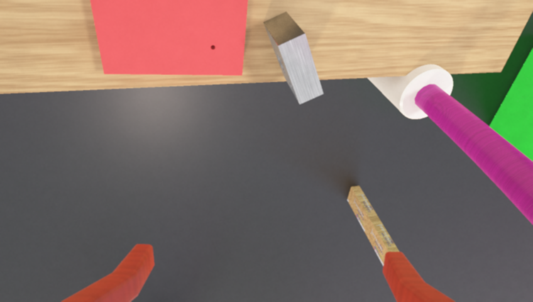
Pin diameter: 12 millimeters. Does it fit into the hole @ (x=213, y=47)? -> No.
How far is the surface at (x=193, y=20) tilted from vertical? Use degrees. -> 90
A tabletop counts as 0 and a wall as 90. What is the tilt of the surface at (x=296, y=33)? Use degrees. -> 89
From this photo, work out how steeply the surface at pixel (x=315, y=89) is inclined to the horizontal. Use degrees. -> 0
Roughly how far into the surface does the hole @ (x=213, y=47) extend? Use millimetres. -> 9
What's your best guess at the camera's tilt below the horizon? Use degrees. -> 50
